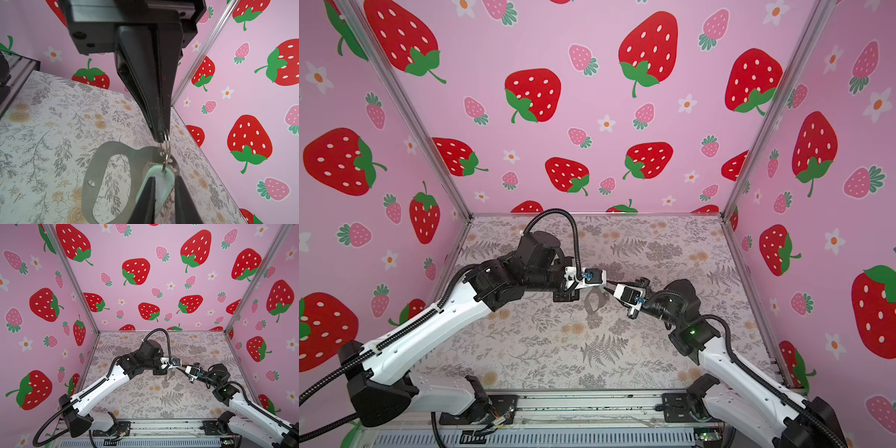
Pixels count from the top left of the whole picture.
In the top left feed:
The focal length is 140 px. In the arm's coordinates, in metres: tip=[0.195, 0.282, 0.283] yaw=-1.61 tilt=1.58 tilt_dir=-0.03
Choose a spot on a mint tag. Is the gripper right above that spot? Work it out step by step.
Mint tag: pixel (163, 187)
Where the gripper would land: (162, 186)
Error right in the image: about 0.003 m
Error up in the image: about 0.002 m
Image right, in the arm's axes = (cos(yaw), sin(yaw)) = (cos(-1.61), sin(-1.61)) = (-0.039, -0.999)
Image up, in the arm's axes = (-sin(yaw), cos(yaw)) = (0.999, -0.039)
Move = error right * image right + error up * image up = 0.003 * (-0.039, -0.999) + 0.002 * (0.999, -0.039) = (0.002, -0.003) m
Target = tip + move = (0.195, 0.282) + (0.002, -0.003) = (0.197, 0.279) m
Length of the move = sqrt(0.002^2 + (-0.003)^2) = 0.004 m
Lined up (within 0.02 m)? 0.004 < 0.02, so yes
